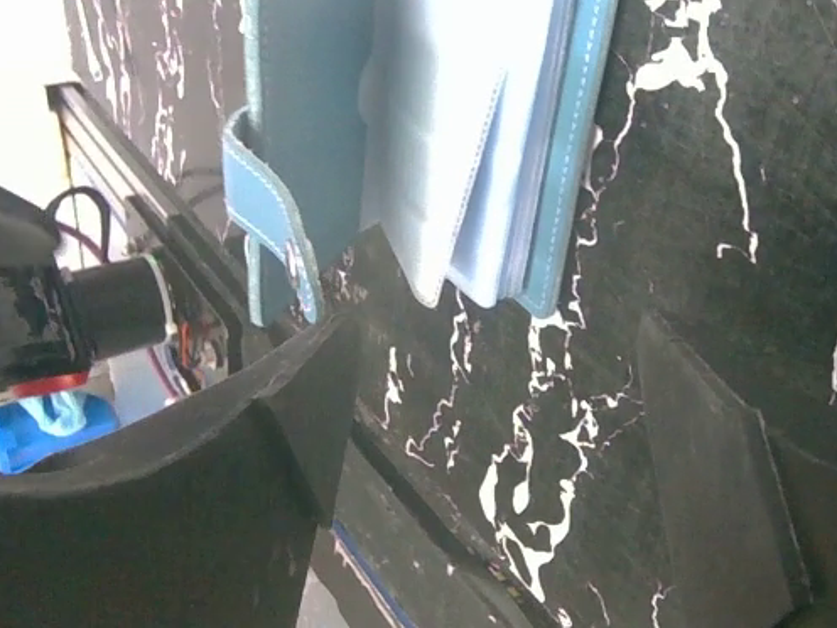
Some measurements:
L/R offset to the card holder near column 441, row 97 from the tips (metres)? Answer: Roughly 0.015 m left.
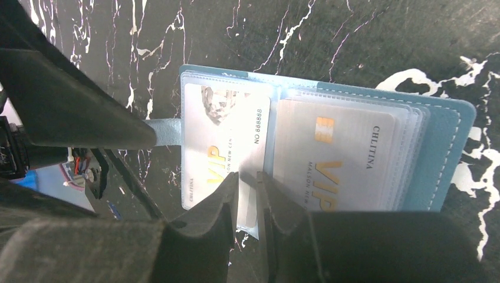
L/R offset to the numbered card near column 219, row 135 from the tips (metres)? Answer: Roughly 0.017 m left.
